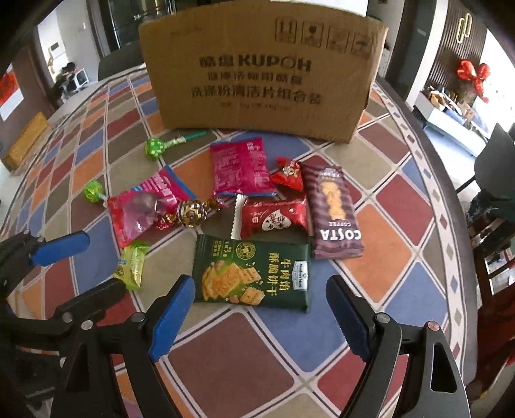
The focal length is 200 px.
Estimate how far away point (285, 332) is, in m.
0.12
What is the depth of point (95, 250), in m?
0.15
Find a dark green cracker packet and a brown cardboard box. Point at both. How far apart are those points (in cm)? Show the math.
Dark green cracker packet: pixel (253, 273), depth ≈ 13.1 cm
Brown cardboard box: pixel (295, 68), depth ≈ 13.5 cm
Gap in the image plane ≈ 17.4 cm
Depth gap = 13.5 - 13.1 = 0.4 cm
Straight-line distance = sqrt(gap in the image plane^2 + depth gap^2) = sqrt(17.4^2 + 0.4^2) = 17.4 cm
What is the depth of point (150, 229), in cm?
15.9
